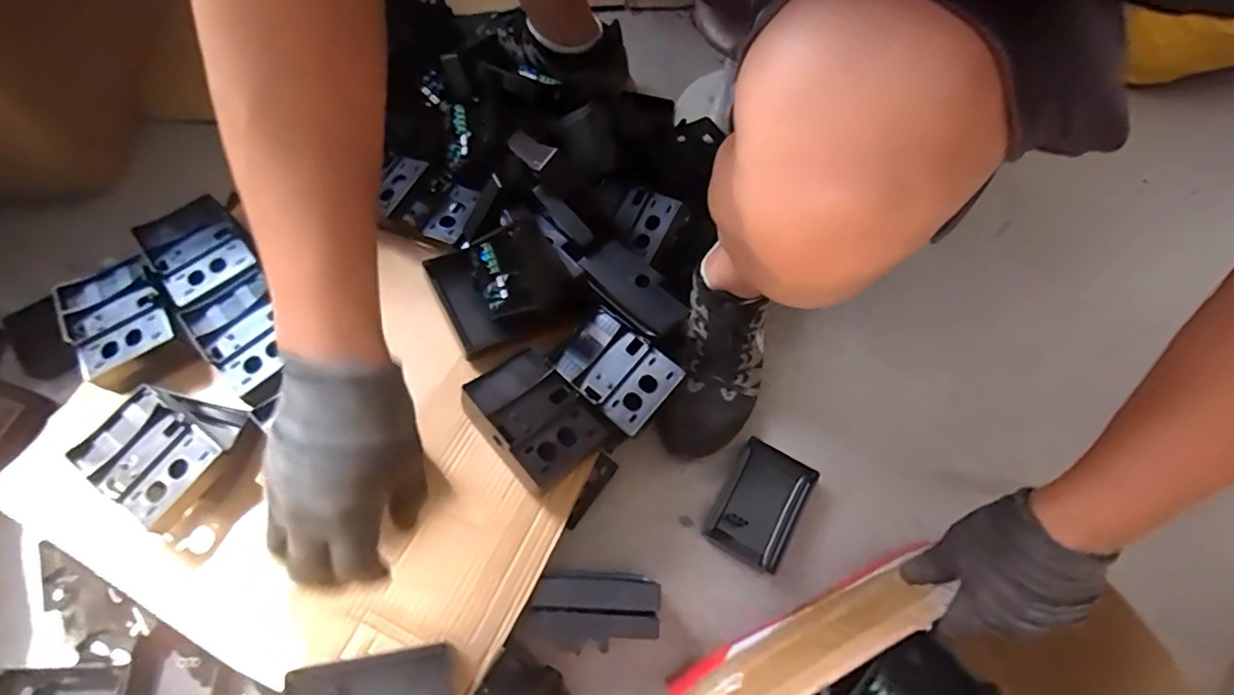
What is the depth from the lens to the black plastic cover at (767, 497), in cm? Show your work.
Opposite edges: (788, 455), (734, 556)
Physical span parallel to the image plane ≈ 13.3 cm
Span in pixels = √((788 - 734)² + (556 - 455)²) = 115 px
Focal length ≈ 560 px
Distance from the camera = focal length × physical span / span in pixels = 560 × 13.3 / 115 = 64.8 cm
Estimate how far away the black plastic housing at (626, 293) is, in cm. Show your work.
Opposite edges: (592, 252), (676, 327)
Physical span parallel to the image plane ≈ 12.2 cm
Span in pixels = √((676 - 592)² + (327 - 252)²) = 113 px
Distance from the camera = focal length × physical span / span in pixels = 560 × 12.2 / 113 = 60.5 cm
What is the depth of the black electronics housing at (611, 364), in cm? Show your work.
Opposite edges: (572, 335), (659, 407)
Physical span parallel to the image plane ≈ 11.7 cm
Span in pixels = √((659 - 572)² + (407 - 335)²) = 113 px
Distance from the camera = focal length × physical span / span in pixels = 560 × 11.7 / 113 = 58.0 cm
